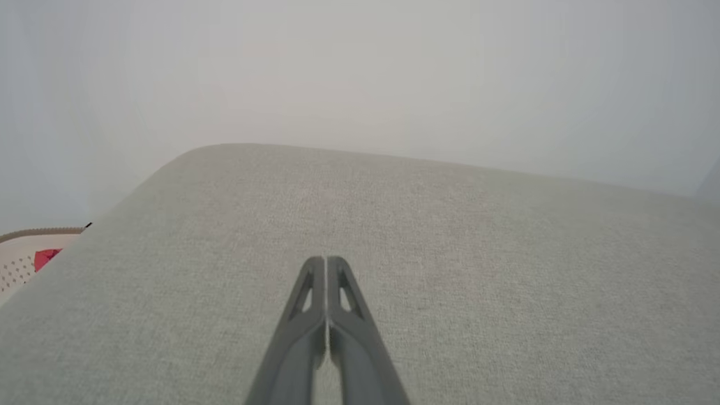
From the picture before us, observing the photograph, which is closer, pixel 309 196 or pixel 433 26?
pixel 309 196

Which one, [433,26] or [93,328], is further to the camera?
[433,26]

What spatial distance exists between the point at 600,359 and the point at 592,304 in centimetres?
4.9

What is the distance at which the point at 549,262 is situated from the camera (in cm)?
30.1

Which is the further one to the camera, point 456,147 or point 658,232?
point 456,147

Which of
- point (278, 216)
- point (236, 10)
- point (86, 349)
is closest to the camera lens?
point (86, 349)

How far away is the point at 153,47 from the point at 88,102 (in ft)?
0.673

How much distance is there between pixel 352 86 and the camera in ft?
2.082

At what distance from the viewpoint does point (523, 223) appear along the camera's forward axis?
1.138 ft

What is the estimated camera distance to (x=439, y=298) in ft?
0.845

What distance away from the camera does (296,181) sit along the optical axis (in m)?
0.387

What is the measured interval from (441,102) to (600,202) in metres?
0.328

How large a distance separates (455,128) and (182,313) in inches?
22.97

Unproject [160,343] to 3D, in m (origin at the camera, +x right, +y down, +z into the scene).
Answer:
(-0.126, 0.090, 0.204)

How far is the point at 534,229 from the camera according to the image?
34.0cm

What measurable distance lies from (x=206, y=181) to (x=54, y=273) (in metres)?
0.172

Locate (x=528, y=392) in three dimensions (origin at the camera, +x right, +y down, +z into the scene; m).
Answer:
(0.101, 0.114, 0.210)

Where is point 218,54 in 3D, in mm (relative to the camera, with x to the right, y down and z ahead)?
(-257, -268, 607)

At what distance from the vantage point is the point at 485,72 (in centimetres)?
62.0

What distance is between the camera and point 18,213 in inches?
24.39

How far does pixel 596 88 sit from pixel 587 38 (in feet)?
0.301

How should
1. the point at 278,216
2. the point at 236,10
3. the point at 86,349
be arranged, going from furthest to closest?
the point at 236,10, the point at 278,216, the point at 86,349

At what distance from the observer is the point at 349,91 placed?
0.640 meters
